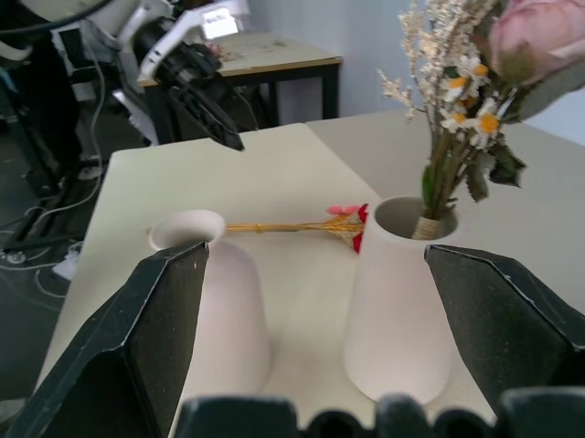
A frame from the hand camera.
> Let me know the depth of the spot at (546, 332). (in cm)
6.2 cm or so.
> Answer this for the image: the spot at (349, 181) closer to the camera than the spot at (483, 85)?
No.
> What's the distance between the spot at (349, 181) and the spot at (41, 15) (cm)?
Looks like 42.5 cm.
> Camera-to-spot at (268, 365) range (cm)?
Looks like 28.0 cm.
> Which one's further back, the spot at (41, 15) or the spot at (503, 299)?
The spot at (41, 15), it's more distant.
